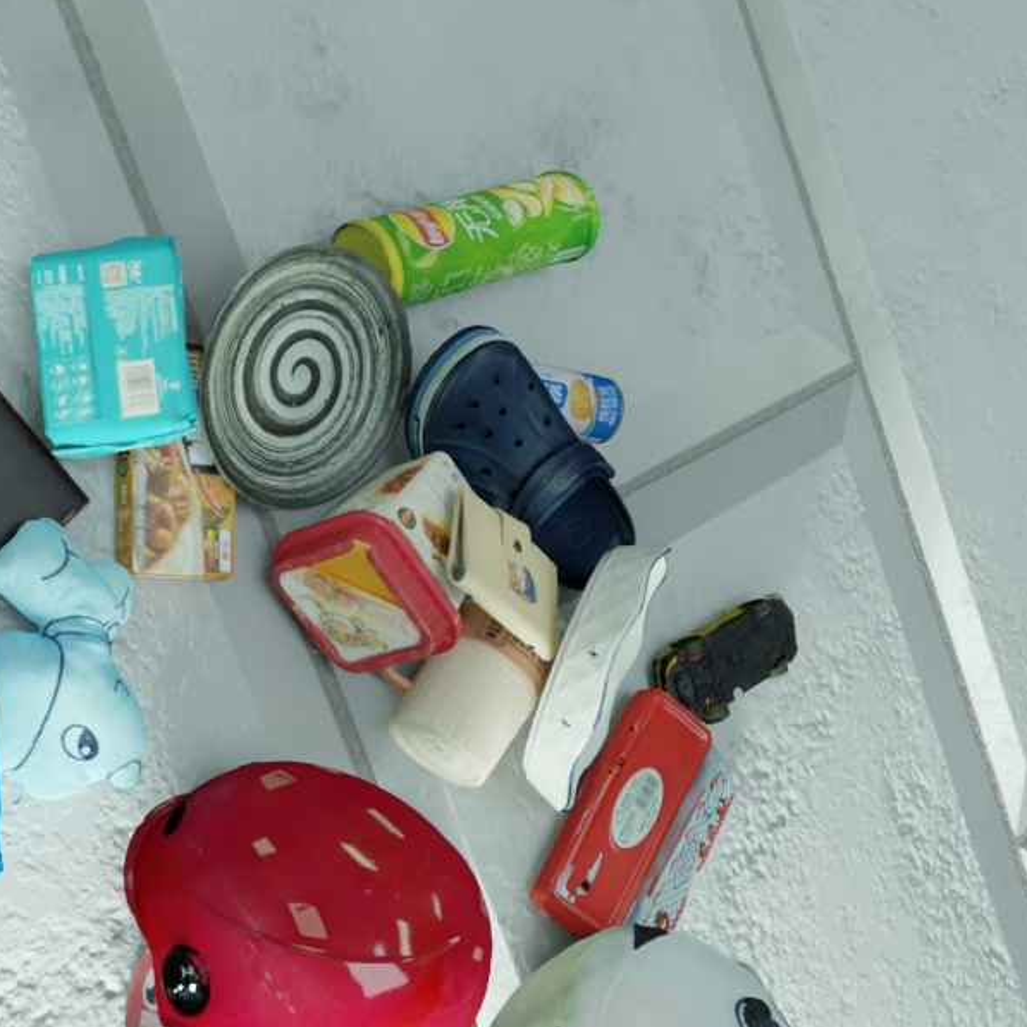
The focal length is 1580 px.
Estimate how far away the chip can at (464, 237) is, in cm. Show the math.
Edges: (336, 245), (588, 184)
Actual span parallel to the image plane ≈ 19.0 cm
Apparent span = √((588 − 336)² + (245 − 184)²) = 259 px
Depth = focal length × actual span / apparent span = 1580 × 19.0 / 259 = 115.9 cm
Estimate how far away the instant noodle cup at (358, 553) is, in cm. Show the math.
Edges: (397, 465), (395, 666)
Actual span parallel to the image plane ≈ 13.7 cm
Apparent span = √((397 − 395)² + (666 − 465)²) = 201 px
Depth = focal length × actual span / apparent span = 1580 × 13.7 / 201 = 107.7 cm
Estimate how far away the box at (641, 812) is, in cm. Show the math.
Edges: (682, 705), (572, 935)
Actual span parallel to the image plane ≈ 19.8 cm
Apparent span = √((682 − 572)² + (935 − 705)²) = 255 px
Depth = focal length × actual span / apparent span = 1580 × 19.8 / 255 = 122.7 cm
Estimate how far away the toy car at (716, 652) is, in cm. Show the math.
Edges: (674, 699), (790, 609)
Actual span parallel to the image plane ≈ 12.1 cm
Apparent span = √((790 − 674)² + (699 − 609)²) = 147 px
Depth = focal length × actual span / apparent span = 1580 × 12.1 / 147 = 130.1 cm
